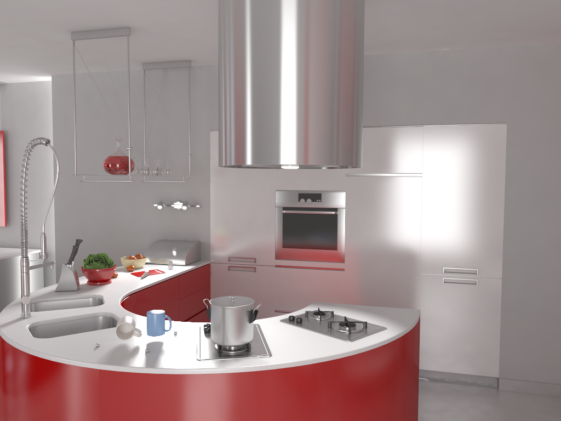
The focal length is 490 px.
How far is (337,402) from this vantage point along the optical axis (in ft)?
6.58

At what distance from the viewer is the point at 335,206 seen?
4.01 meters

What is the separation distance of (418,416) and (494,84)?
8.07ft

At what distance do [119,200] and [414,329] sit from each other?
311cm

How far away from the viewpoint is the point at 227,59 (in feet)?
6.55

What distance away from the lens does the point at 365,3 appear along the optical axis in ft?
9.07

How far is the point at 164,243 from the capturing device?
4284 millimetres

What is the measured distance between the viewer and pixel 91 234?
15.3 feet

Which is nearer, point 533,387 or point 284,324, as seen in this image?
point 284,324

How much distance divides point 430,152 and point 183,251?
2.17 m

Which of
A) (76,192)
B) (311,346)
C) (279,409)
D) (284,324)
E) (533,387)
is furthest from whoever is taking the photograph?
(76,192)

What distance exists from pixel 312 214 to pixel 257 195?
0.50 metres

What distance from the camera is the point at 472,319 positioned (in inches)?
148

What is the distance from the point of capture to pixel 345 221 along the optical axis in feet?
13.1

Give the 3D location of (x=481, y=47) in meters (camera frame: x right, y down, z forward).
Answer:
(1.51, -1.22, 3.65)

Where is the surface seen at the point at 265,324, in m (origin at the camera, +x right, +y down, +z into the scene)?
(-0.07, 0.56, 2.41)

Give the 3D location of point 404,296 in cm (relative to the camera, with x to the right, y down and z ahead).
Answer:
(100, 69, 390)

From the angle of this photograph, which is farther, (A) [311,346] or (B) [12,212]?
(B) [12,212]

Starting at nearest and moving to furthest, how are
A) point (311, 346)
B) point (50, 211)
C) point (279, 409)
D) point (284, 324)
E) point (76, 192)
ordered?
1. point (279, 409)
2. point (311, 346)
3. point (284, 324)
4. point (76, 192)
5. point (50, 211)

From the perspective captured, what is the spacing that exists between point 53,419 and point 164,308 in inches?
62.4

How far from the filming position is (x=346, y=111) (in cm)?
196

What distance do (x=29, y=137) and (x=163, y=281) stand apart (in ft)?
8.60
